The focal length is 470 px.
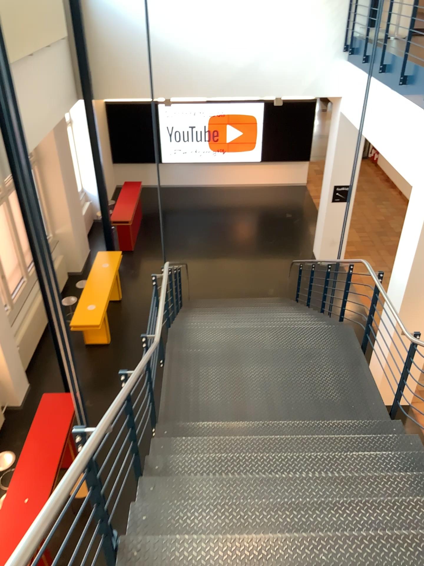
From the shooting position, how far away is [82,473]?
6.18 feet

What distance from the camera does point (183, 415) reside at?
427 cm

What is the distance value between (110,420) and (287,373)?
10.6 feet

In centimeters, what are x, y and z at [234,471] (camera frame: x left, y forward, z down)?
(-16, 328, 135)

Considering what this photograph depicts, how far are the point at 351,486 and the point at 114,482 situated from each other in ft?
4.98

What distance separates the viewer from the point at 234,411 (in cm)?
433

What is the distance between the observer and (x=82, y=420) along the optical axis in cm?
206

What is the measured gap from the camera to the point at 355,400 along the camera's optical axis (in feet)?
14.8

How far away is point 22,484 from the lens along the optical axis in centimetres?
155

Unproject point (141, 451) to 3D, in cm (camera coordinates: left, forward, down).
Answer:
(51, 343, 126)

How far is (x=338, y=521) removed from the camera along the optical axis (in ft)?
8.65

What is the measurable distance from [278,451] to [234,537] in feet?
3.87

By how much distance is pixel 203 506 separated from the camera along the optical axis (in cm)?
281

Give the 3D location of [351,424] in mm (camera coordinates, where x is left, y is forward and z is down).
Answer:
(-1218, 4102, 1282)

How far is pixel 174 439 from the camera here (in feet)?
12.5
